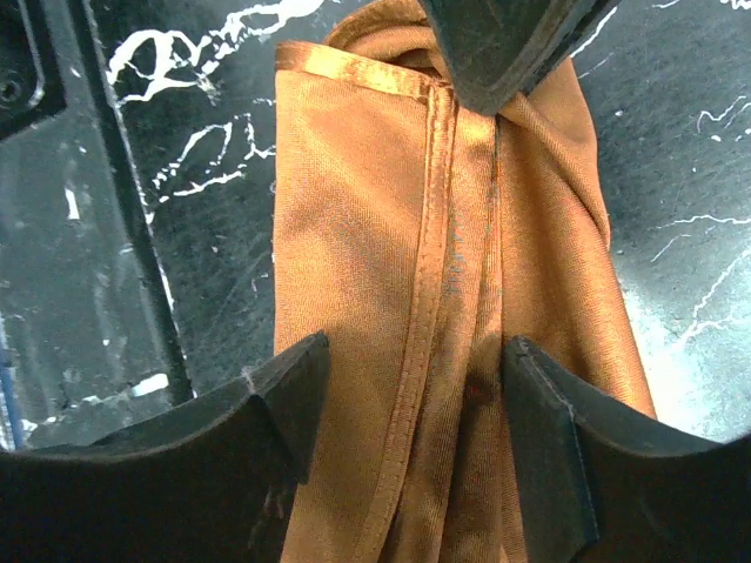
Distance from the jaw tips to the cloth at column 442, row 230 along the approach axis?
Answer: 2.4 centimeters
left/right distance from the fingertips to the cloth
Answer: right by 0.9 centimeters
